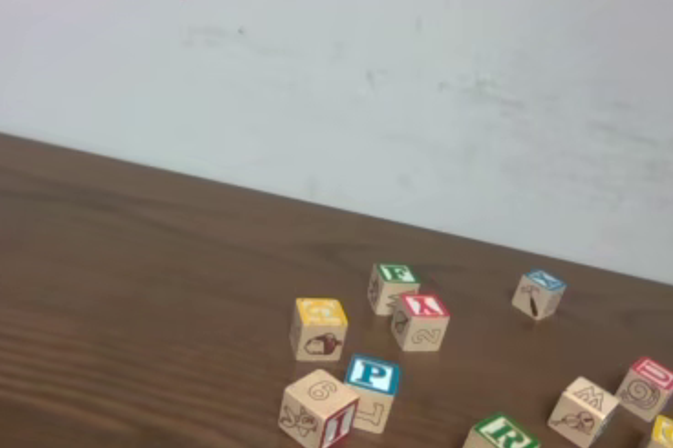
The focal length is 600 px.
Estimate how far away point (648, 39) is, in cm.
52.7
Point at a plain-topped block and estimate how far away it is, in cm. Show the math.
Location: (586, 406)
Opposite edges: (567, 437), (598, 386)
Span in pixels = sqrt((598 - 567)**2 + (437 - 386)**2) = 60 px
Physical span ~ 3.9 cm
Distance = focal length * physical span / span in pixels = 600 * 3.9 / 60 = 39.0 cm
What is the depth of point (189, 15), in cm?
52.3
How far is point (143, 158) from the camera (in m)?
0.590
